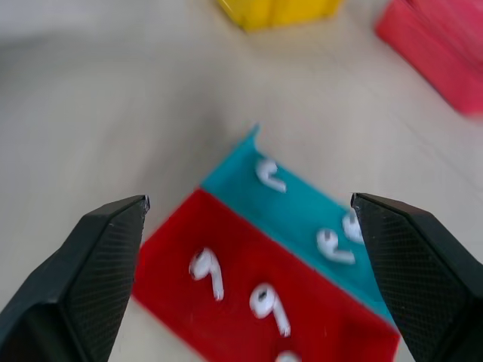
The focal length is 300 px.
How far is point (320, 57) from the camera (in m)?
0.375
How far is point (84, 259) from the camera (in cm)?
6.1
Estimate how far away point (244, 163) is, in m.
0.250
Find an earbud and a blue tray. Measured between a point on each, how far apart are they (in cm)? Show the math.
Earbud: at (266, 302), depth ≈ 19.2 cm
Blue tray: at (259, 204), depth ≈ 23.1 cm
Offset across the image ≈ 6.1 cm
Depth offset = 23.1 − 19.2 = 3.9 cm
Straight-line distance = √(offset across the image² + depth offset²) = √(6.1² + 3.9²) = 7.2 cm
